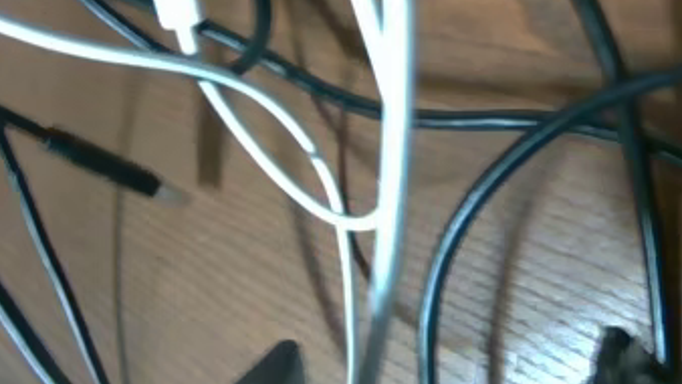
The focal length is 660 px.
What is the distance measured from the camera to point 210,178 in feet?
0.738

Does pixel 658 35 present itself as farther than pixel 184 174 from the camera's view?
No

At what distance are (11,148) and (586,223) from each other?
26.0cm

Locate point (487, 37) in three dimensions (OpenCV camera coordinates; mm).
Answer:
(37, -39, 159)

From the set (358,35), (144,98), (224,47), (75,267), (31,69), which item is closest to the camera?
(358,35)

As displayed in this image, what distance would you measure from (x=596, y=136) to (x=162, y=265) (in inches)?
6.30

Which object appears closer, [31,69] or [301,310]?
[301,310]

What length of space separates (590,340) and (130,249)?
173 mm

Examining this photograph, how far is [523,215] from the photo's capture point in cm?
15.2

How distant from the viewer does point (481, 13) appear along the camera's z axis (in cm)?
16.0

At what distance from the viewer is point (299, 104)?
0.199 m

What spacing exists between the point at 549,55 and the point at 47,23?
228 mm

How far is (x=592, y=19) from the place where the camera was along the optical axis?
5.48 inches

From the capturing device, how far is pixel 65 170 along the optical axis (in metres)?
0.281

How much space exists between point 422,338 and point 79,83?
0.605ft

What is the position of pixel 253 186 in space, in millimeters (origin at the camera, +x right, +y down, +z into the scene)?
(-27, -2, 212)

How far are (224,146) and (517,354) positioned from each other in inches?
4.60

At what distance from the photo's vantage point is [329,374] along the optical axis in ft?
0.628

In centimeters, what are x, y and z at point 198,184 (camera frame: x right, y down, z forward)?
(-4.7, -0.3, 22.9)

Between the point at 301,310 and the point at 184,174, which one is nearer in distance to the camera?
the point at 301,310

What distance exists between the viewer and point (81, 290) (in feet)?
0.897

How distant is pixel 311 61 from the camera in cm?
19.6

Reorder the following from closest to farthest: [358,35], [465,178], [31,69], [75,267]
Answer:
[465,178], [358,35], [75,267], [31,69]
